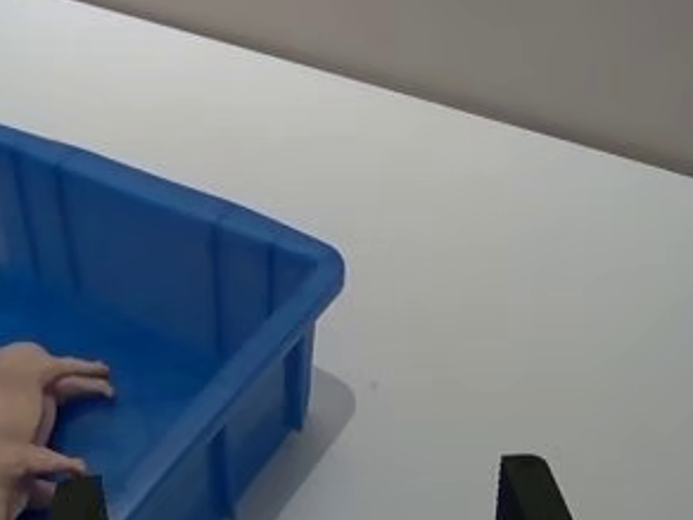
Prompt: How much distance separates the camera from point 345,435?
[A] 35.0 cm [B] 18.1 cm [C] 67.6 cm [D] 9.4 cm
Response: [A] 35.0 cm

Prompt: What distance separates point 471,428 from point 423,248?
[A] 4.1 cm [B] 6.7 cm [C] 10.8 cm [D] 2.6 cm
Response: [C] 10.8 cm

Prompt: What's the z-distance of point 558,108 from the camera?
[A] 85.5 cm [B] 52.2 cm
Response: [B] 52.2 cm

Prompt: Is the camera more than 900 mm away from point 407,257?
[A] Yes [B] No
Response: [B] No

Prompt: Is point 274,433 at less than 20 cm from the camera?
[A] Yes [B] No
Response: [B] No

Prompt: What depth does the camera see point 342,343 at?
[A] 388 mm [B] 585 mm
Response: [A] 388 mm

